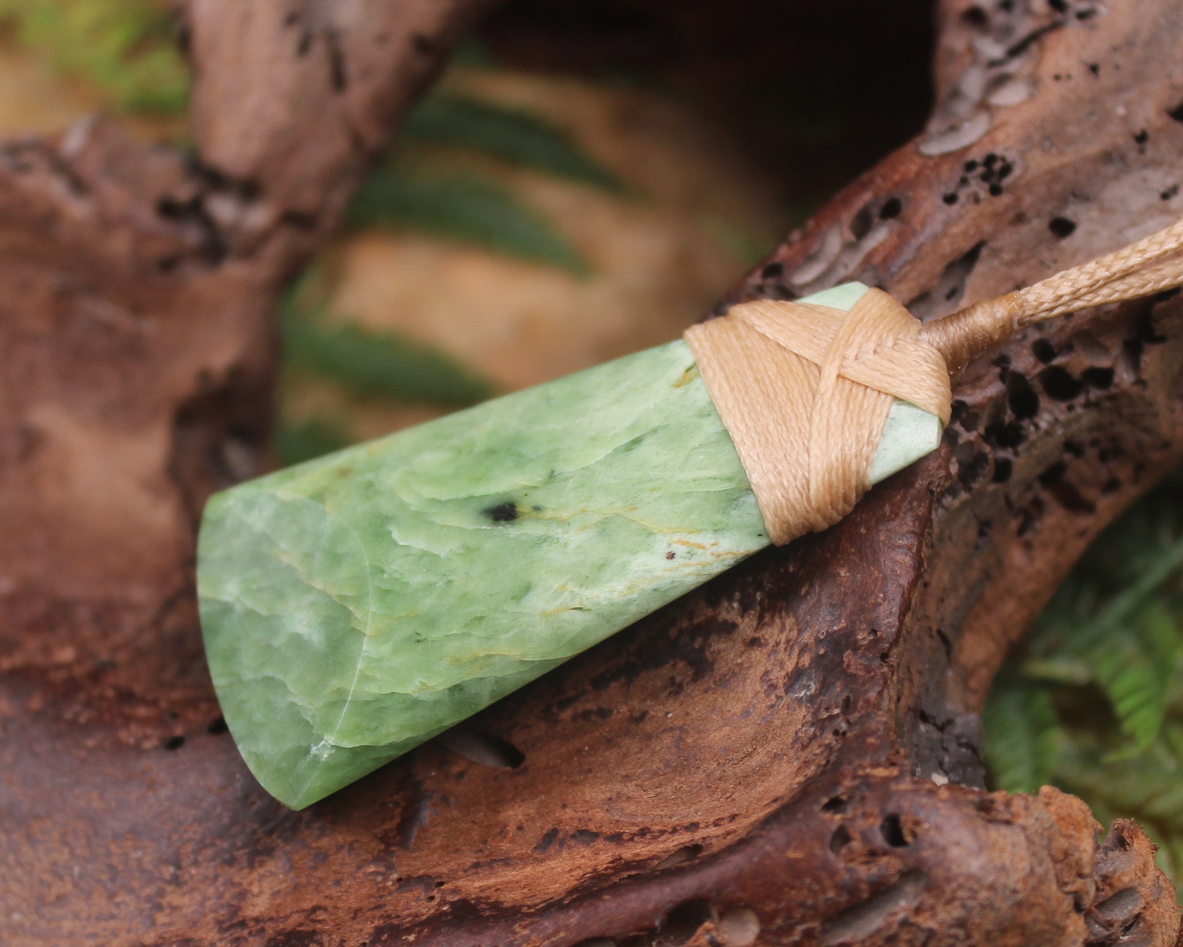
estimated depth of the cord wrap around stone @ (815,398) (inches): 3
the polished green stone @ (470,557) distance from viewpoint (inches): 4
the spot at (173,438) depth value (inches): 5
